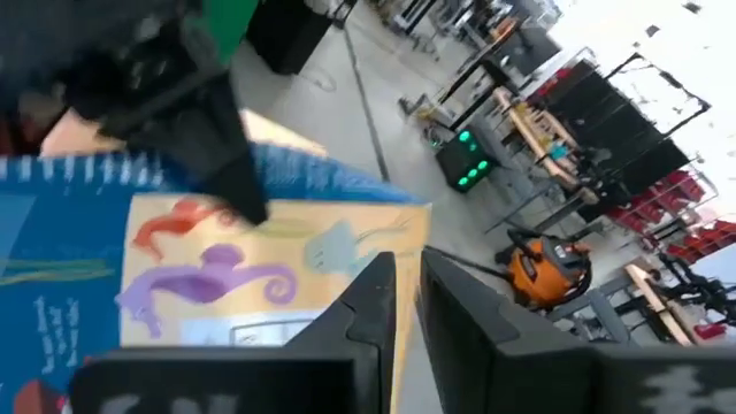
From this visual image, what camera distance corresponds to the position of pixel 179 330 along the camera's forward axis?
0.19 m

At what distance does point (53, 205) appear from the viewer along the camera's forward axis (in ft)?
0.52

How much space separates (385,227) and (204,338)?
11.3cm

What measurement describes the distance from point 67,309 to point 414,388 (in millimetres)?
1735

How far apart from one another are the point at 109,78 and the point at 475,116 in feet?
11.98

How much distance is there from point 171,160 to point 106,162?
2.7 centimetres

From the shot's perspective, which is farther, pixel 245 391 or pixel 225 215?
pixel 225 215

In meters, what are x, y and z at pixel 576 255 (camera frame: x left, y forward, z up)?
(-1.539, 2.700, -0.369)

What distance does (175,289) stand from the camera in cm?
18.7

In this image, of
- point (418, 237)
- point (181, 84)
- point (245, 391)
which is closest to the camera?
point (245, 391)

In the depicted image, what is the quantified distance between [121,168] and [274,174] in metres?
0.07

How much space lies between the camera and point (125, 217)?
0.17 metres

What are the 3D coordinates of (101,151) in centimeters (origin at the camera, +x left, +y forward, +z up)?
(11.4, 16.0, 2.3)

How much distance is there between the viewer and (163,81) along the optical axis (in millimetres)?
146

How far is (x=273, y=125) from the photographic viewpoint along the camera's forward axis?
888 mm

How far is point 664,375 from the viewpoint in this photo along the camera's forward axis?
3.4 cm

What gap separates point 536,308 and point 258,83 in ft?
8.37

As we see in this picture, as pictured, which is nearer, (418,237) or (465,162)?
(418,237)

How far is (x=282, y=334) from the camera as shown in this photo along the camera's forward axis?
20.2 cm

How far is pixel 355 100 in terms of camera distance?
324.6cm

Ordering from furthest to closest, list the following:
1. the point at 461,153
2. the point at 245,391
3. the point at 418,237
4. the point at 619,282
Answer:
the point at 461,153, the point at 619,282, the point at 418,237, the point at 245,391

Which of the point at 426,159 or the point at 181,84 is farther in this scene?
the point at 426,159

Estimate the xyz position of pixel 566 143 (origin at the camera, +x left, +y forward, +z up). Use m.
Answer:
(-1.635, 3.018, 0.505)
